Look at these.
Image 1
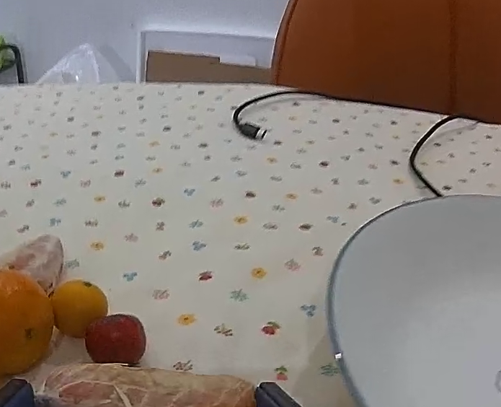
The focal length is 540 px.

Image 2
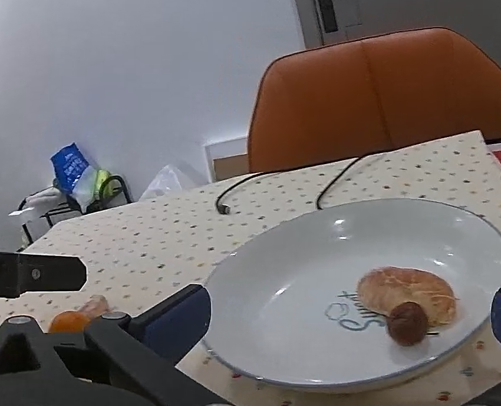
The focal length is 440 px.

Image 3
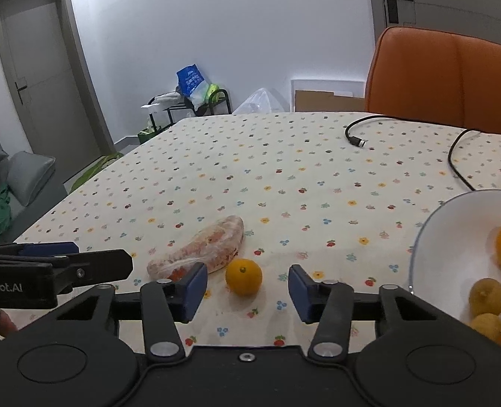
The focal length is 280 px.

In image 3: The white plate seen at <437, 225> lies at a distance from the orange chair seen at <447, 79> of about 46 centimetres.
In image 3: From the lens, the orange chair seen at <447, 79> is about 42 centimetres away.
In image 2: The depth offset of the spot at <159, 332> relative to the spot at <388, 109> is -61 centimetres.
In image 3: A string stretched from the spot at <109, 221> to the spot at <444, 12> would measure 166 centimetres.
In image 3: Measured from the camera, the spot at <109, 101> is 240 centimetres away.
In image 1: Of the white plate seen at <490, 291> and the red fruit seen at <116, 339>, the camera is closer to the red fruit.
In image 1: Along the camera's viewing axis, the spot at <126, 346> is 20 centimetres out.
